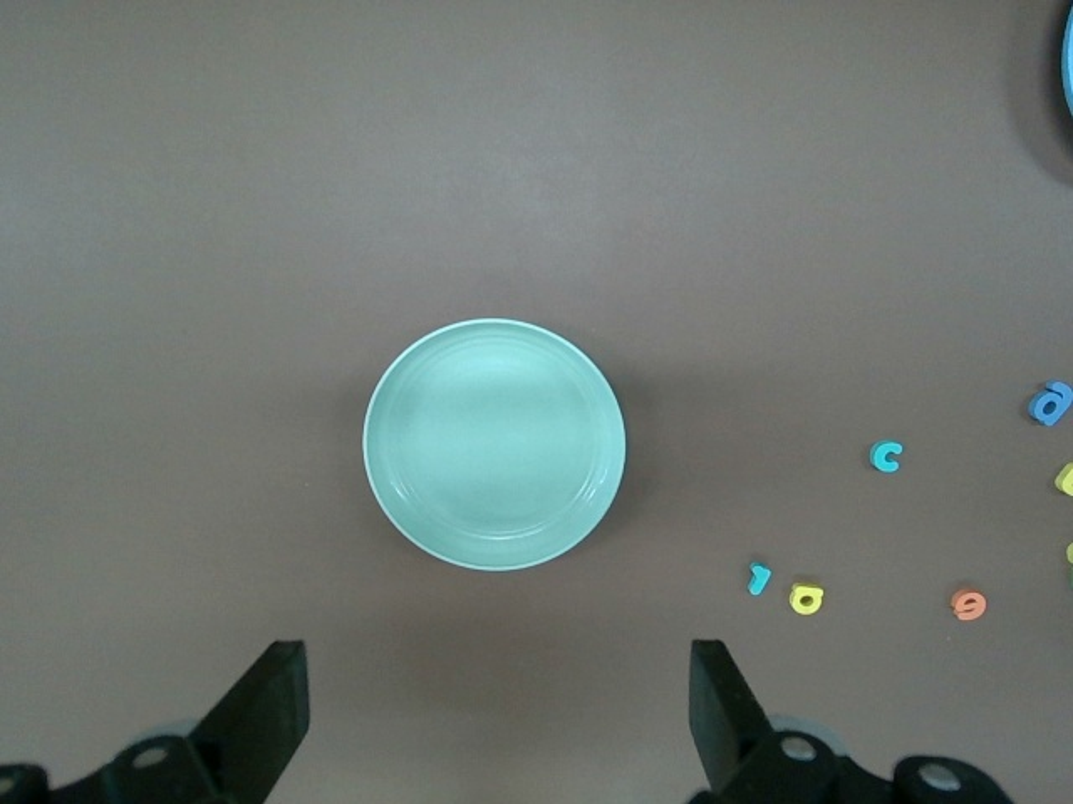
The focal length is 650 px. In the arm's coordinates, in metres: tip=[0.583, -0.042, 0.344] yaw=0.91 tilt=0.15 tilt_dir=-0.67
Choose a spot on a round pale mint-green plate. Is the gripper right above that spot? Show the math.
Round pale mint-green plate: at (493, 444)
Spot straight below the gripper: (528, 383)
Error right in the image ~ -0.028 m
Error up in the image ~ -0.048 m
Image right, in the arm's axes = (cos(yaw), sin(yaw)) = (cos(0.91), sin(0.91)) = (0.614, 0.790)
Image up, in the arm's axes = (-sin(yaw), cos(yaw)) = (-0.790, 0.614)
Move = error right * image right + error up * image up = -0.028 * (0.614, 0.790) + (-0.048) * (-0.790, 0.614) = (0.021, -0.052) m
New position = tip + move = (0.583, -0.042) + (0.021, -0.052) = (0.604, -0.094) m
Length of the move = sqrt(0.021**2 + (-0.052)**2) = 0.056 m
Lined up (within 0.02 m)? 0.056 >= 0.02, so no
